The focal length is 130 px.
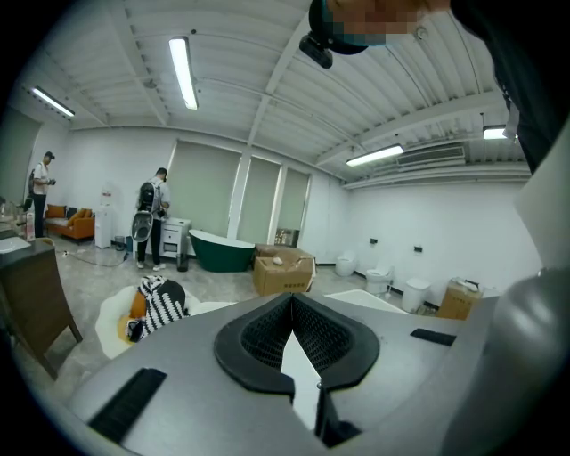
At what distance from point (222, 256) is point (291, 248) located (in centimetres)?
119.7

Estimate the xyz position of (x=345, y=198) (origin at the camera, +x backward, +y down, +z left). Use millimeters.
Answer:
(-3780, -859, -1737)

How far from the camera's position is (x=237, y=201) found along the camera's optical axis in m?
2.747

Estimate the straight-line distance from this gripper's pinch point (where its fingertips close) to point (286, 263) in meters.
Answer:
1.900

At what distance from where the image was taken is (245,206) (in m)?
2.849

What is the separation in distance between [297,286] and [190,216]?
247.1 cm

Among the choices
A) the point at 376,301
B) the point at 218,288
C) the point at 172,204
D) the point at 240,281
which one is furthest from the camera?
the point at 172,204

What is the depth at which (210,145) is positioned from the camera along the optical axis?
2.434 metres

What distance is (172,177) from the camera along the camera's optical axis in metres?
2.216

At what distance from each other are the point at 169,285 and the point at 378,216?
12.596 feet

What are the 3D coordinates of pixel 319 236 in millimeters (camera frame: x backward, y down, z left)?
(-3566, 259, -877)

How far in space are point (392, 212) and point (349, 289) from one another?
6.473 feet

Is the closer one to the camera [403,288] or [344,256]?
[403,288]

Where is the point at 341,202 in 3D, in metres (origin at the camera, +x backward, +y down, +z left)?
(-3.745, -0.713, -1.602)

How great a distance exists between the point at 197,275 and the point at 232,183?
1942 millimetres

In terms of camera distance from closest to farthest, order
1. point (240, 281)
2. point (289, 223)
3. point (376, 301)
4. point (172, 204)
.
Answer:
point (376, 301), point (240, 281), point (172, 204), point (289, 223)

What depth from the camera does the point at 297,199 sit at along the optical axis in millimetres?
3317

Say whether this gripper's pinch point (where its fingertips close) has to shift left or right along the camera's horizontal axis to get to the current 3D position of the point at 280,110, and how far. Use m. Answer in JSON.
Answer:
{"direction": "left", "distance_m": 0.112}

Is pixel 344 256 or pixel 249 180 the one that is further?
pixel 344 256

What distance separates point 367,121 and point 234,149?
259.1cm

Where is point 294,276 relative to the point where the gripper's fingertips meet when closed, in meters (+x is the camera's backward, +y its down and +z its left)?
(-1.721, 0.650, -0.098)

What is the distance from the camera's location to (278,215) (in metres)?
3.102

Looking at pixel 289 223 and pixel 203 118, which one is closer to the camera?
pixel 203 118

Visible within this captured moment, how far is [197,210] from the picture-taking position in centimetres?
248.6

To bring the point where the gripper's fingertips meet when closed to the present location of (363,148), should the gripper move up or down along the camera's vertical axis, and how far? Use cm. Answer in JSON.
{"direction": "up", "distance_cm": 138.6}

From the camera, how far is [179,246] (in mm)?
1941

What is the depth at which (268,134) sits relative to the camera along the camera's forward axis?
7.810ft
